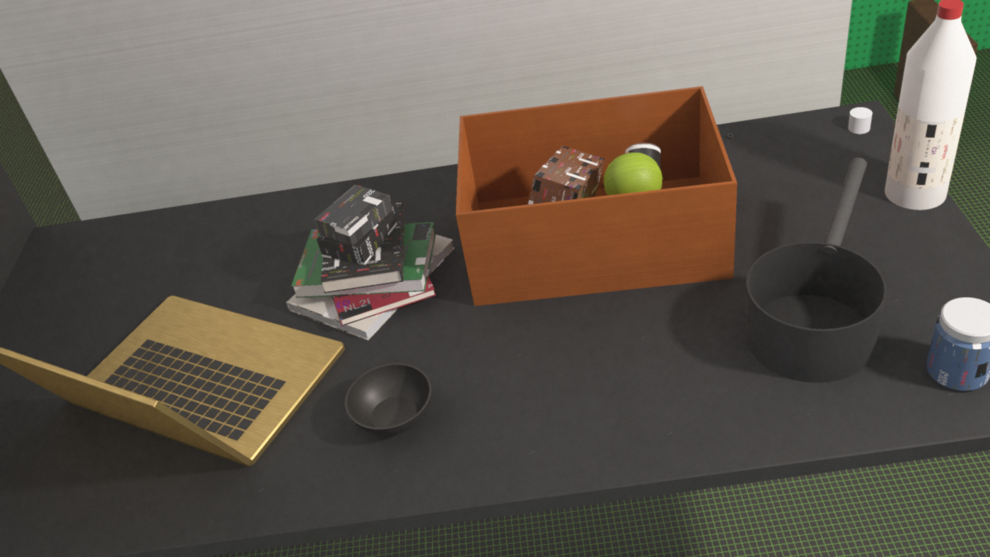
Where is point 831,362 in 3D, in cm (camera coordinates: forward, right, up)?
(117.1, 41.8, -10.4)

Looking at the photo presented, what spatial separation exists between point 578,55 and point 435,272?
22.75 inches

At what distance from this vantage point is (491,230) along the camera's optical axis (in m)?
1.303

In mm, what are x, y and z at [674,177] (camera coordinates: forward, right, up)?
(1557, 298, 167)

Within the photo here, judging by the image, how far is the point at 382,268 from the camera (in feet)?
4.490

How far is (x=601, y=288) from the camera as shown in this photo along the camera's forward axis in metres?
1.375

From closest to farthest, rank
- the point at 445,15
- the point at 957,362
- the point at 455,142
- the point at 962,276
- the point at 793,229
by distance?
the point at 957,362 < the point at 962,276 < the point at 793,229 < the point at 445,15 < the point at 455,142

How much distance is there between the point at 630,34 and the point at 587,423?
86.6 centimetres

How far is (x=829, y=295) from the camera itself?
4.261ft

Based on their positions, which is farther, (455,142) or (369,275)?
(455,142)

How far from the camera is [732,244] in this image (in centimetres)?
132.3

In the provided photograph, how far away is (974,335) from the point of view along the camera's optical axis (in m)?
1.094

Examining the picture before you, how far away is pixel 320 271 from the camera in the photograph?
55.88 inches

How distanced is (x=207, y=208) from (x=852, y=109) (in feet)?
3.798

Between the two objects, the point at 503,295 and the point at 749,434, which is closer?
the point at 749,434

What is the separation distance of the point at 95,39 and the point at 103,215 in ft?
1.310

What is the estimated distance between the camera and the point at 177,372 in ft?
4.455

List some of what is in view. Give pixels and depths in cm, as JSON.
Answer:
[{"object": "bottle", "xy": [930, 112], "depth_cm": 131.6}, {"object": "box", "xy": [353, 215], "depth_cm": 136.9}]
